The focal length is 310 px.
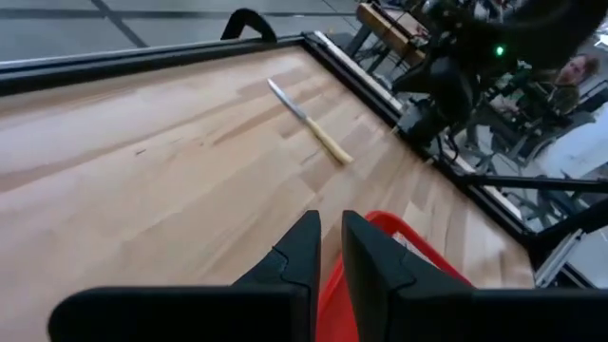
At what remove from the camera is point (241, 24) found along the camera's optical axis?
61.8 cm

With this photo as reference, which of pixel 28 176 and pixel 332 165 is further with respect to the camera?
pixel 332 165

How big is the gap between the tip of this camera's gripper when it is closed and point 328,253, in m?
0.28

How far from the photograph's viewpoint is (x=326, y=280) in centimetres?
35.0

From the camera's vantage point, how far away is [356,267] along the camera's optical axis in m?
0.09

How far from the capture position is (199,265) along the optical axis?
285 millimetres

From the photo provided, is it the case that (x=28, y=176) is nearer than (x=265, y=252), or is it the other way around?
(x=28, y=176)

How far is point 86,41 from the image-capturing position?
1616 millimetres

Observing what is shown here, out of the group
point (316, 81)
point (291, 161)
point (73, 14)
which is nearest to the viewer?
point (291, 161)

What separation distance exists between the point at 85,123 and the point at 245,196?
0.594 feet

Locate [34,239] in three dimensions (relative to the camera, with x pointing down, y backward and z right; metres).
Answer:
(0.050, -0.230, -0.205)

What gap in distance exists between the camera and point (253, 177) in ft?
1.28

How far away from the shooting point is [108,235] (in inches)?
10.19

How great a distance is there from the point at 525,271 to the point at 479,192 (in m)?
0.19

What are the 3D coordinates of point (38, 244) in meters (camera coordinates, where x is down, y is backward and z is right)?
(0.053, -0.230, -0.202)

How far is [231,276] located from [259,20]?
0.51 metres

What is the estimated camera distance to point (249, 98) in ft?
1.63

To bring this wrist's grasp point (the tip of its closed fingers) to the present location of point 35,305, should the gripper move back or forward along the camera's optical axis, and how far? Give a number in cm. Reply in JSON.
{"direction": "forward", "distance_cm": 9.8}

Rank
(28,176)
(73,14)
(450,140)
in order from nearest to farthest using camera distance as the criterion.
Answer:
(28,176)
(450,140)
(73,14)

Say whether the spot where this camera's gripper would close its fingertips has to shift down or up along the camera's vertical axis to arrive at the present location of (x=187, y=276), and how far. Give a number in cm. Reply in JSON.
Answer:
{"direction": "down", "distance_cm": 7.3}

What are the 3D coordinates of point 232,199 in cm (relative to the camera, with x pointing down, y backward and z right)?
(3.0, -35.2, -8.4)

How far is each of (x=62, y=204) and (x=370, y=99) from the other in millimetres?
637

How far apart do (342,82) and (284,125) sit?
0.31m

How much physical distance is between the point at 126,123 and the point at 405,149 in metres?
0.55

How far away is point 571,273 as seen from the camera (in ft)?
2.30

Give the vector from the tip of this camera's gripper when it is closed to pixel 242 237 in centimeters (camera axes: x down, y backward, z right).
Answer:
(4.8, -21.9, -7.8)
